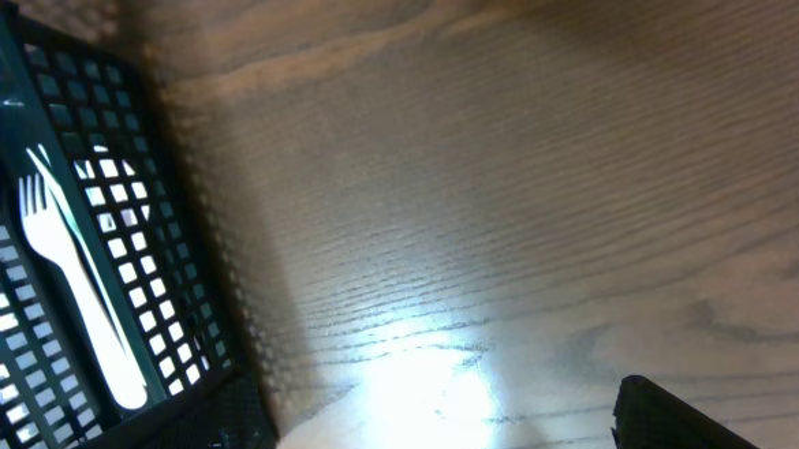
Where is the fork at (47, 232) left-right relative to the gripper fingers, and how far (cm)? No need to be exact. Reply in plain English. The side-to-side move that centers the gripper on the fork at (47, 232) is 23 centimetres to the left.
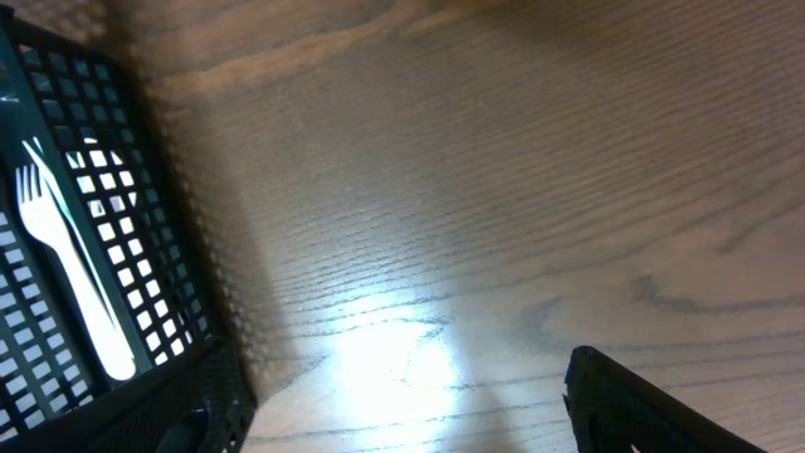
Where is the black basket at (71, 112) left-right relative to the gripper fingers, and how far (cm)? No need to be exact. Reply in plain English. The side-to-side move that centers the gripper on the black basket at (71, 112) is 16 centimetres to the left.
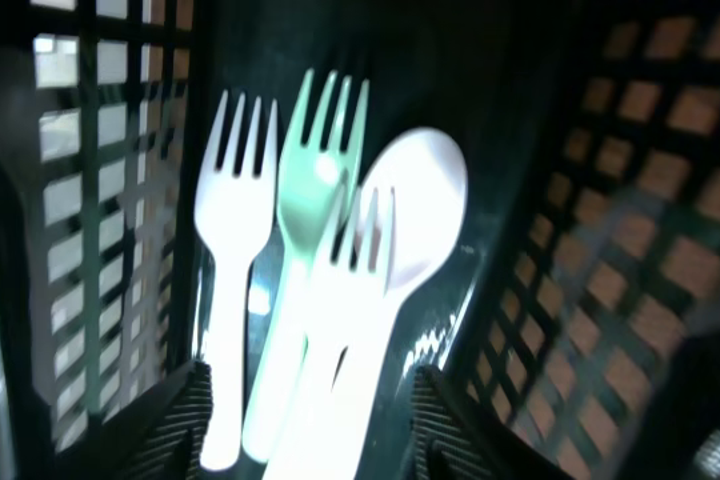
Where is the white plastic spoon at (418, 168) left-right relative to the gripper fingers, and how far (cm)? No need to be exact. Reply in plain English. The side-to-side move that centers the gripper on the white plastic spoon at (418, 168) is 3 centimetres to the right.
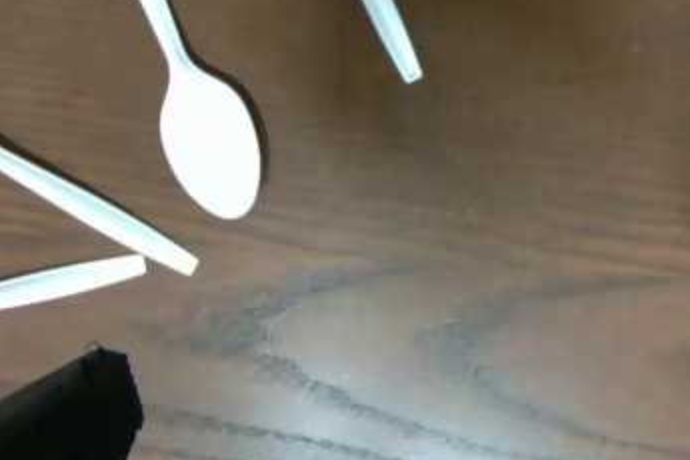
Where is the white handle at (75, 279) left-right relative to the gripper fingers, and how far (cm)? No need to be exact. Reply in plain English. The side-to-side move that centers the gripper on the white handle at (75, 279) is 15 centimetres to the left.
